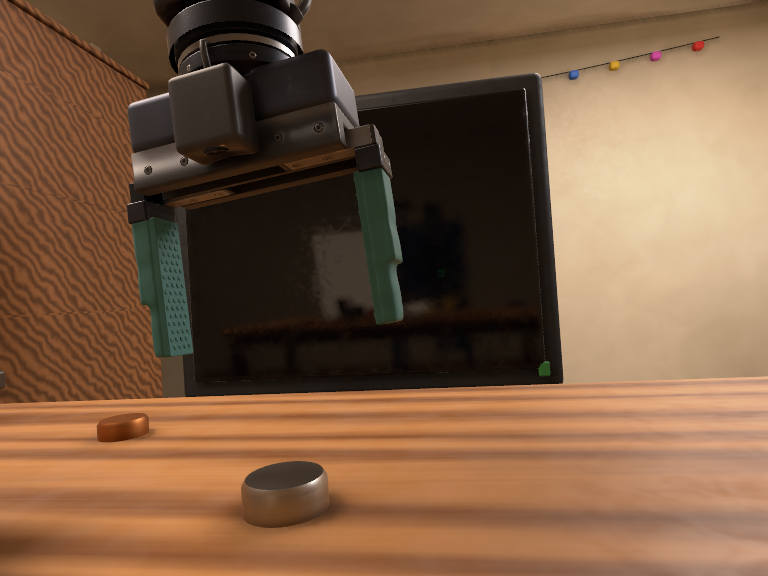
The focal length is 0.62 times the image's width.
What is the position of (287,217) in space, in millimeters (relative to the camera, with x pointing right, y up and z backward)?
(-287, 210, -1431)

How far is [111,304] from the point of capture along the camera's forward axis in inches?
73.33

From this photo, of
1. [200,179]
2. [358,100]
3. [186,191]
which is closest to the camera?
[200,179]

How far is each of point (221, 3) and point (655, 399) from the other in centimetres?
43.8

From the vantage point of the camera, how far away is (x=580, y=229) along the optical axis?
3.747 meters

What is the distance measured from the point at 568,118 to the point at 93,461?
4067mm

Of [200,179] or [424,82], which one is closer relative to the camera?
[200,179]

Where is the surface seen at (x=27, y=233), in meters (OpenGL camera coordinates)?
(-1.124, 0.172, -1.517)

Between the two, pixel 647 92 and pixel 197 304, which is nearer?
pixel 197 304

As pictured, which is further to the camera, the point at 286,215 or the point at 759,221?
the point at 759,221

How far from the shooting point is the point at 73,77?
1749 millimetres

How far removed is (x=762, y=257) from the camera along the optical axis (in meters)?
3.551

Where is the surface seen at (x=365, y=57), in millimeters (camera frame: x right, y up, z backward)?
(-154, 1923, -4014)

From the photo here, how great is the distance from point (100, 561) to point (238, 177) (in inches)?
7.40

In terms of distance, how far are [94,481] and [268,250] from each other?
1167mm

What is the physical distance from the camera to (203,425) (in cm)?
43.6

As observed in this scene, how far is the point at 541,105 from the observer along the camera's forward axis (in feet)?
4.397

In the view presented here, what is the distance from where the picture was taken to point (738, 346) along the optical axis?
3570 mm

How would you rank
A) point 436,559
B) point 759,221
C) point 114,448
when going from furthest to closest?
point 759,221 > point 114,448 > point 436,559

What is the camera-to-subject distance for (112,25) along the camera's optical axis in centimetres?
334.1

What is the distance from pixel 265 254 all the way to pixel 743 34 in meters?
4.122

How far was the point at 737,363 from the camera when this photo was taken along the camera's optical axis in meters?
3.570

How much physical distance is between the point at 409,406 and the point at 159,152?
313mm
